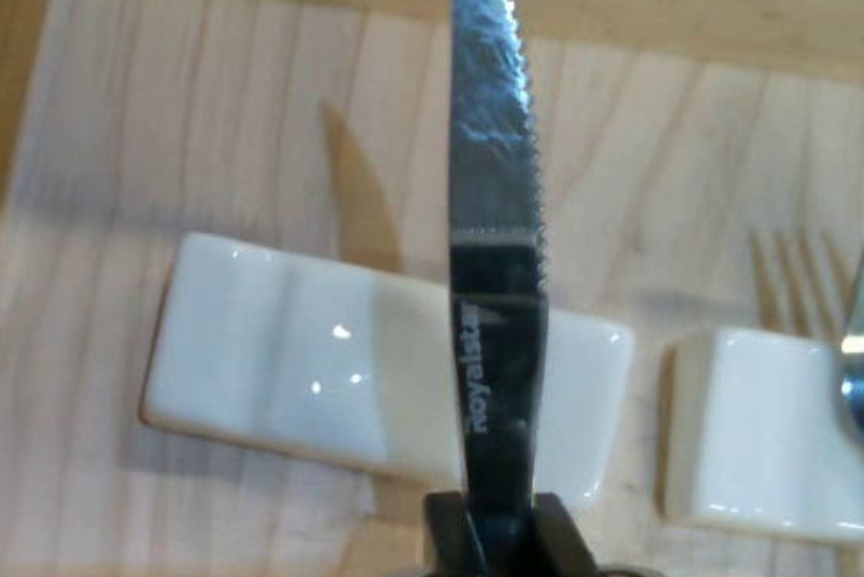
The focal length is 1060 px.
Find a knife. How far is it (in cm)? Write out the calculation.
Position in the image: (500, 307)
Endpoints: (451, 271), (543, 269)
Size in pixels = sqrt((543 - 451)^2 + (271 - 269)^2) = 92 px
Actual size ≈ 1.3 cm
Distance from the camera = focal length * actual size / size in pixels = 1060 * 1.3 / 92 = 15.0 cm
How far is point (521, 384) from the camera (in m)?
0.162
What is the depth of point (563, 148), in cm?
26.6
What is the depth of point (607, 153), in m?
0.266
